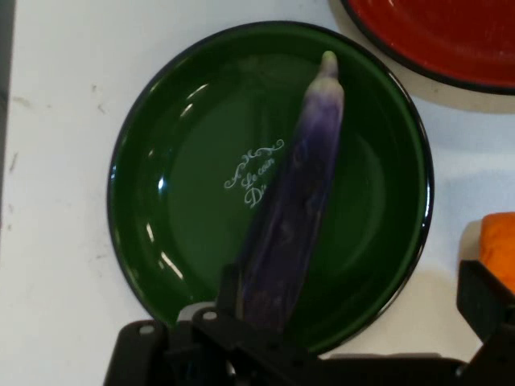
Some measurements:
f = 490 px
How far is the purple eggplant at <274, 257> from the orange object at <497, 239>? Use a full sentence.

Measured in 3D, the distance from the purple eggplant at <274, 257> to the orange object at <497, 239> is 12.0 cm.

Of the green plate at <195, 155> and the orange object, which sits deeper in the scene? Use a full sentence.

Comparing the orange object and the green plate at <195, 155>, the more distant object is the green plate.

